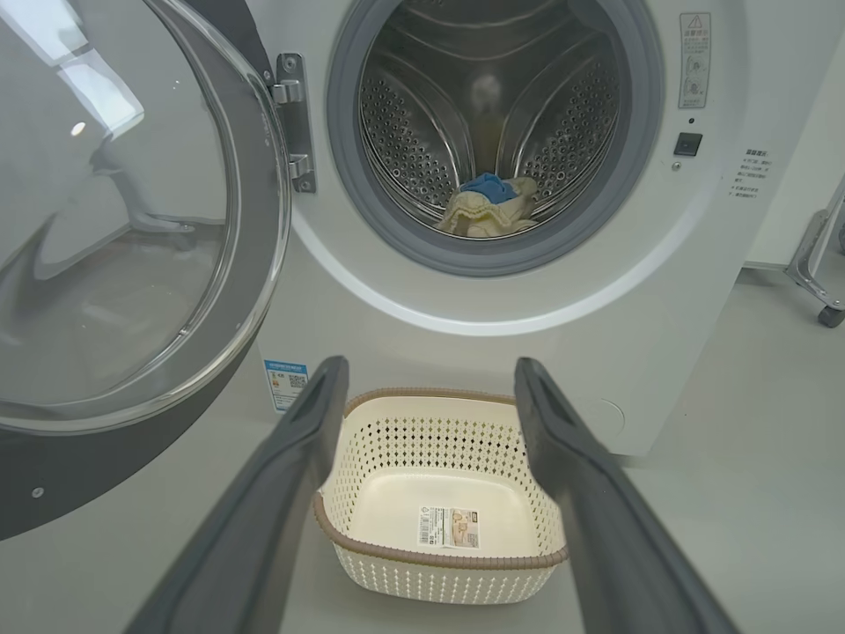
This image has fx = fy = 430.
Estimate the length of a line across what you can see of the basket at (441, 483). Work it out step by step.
Real span ≈ 23.6 cm
Edges: (437, 601), (445, 390)
Span in pixels = √((445 − 437)² + (601 − 390)²) = 211 px
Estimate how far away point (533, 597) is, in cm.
48.8
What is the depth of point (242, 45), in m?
0.337
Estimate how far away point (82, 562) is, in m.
0.502
